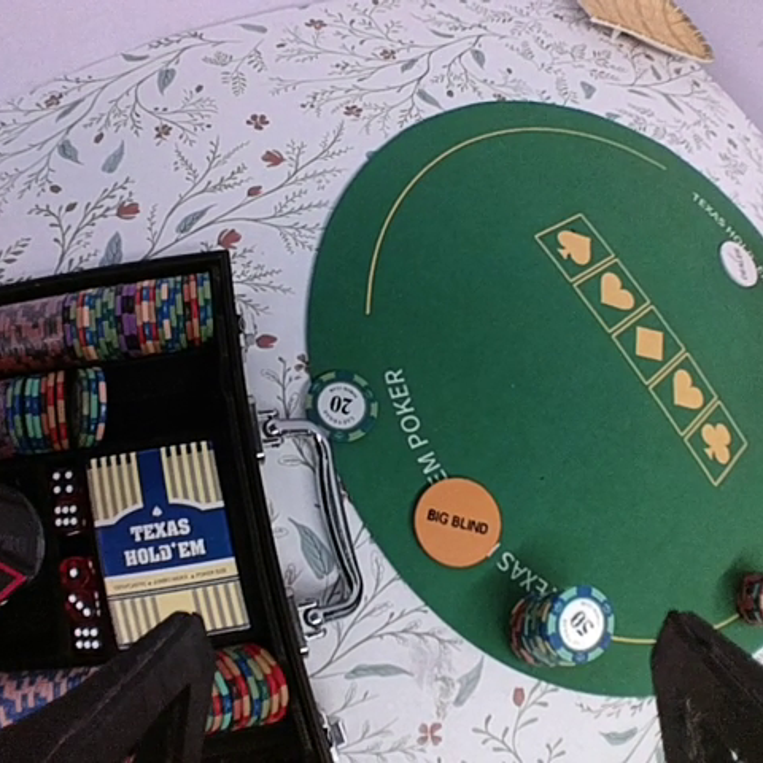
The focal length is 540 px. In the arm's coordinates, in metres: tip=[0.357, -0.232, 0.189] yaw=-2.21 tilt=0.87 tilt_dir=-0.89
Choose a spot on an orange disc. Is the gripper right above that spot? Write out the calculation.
Orange disc: at (458, 520)
Where the gripper would land: (335, 609)
Offset right in the image ≈ 0.066 m
Offset up in the image ≈ 0.048 m
Image right, in the arm's axes = (cos(yaw), sin(yaw)) = (cos(-2.21), sin(-2.21)) = (-0.597, -0.803)
Image up, in the arm's axes = (-sin(yaw), cos(yaw)) = (0.803, -0.597)
Move = offset right × image right + offset up × image up = 0.066 × (-0.597, -0.803) + 0.048 × (0.803, -0.597) = (-0.001, -0.082) m
New position = tip + move = (0.357, -0.232) + (-0.001, -0.082) = (0.356, -0.314) m
Length of the move = √((-0.001)² + (-0.082)²) = 0.082 m
Lined up (within 0.02 m)? 0.082 ≥ 0.02, so no
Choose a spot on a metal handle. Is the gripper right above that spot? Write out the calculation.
Metal handle: at (274, 428)
Where the gripper would land: (335, 609)
Offset right in the image ≈ -0.034 m
Offset up in the image ≈ 0.087 m
Image right, in the arm's axes = (cos(yaw), sin(yaw)) = (cos(-2.21), sin(-2.21)) = (-0.597, -0.803)
Image up, in the arm's axes = (-sin(yaw), cos(yaw)) = (0.803, -0.597)
Move = offset right × image right + offset up × image up = -0.034 × (-0.597, -0.803) + 0.087 × (0.803, -0.597) = (0.090, -0.025) m
New position = tip + move = (0.357, -0.232) + (0.090, -0.025) = (0.447, -0.257) m
Length of the move = √(0.090² + (-0.025)²) = 0.093 m
Lined up (within 0.02 m)? 0.093 ≥ 0.02, so no
